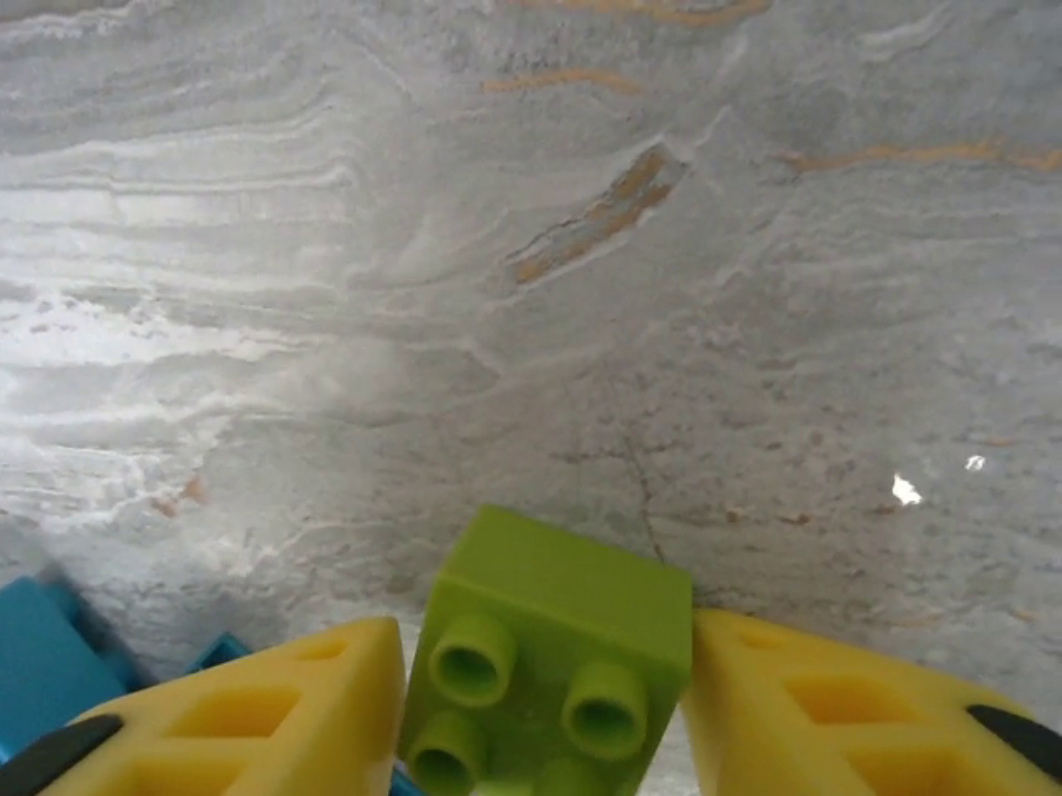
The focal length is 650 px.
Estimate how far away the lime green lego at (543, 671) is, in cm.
7.6
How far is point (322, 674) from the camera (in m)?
0.072
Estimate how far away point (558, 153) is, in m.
0.077
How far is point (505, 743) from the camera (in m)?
0.081
